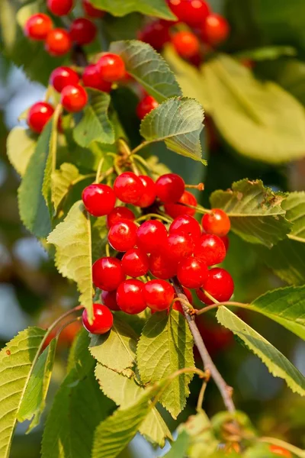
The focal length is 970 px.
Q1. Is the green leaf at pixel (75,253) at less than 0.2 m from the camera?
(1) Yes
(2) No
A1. 2

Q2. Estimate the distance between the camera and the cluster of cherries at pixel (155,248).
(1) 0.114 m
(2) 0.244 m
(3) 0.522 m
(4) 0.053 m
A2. 3

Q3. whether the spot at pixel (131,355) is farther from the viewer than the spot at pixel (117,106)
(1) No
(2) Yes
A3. 1

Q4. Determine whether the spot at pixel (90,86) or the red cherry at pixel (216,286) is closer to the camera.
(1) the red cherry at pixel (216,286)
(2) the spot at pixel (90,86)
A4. 1

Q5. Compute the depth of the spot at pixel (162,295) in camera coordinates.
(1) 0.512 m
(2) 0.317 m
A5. 1

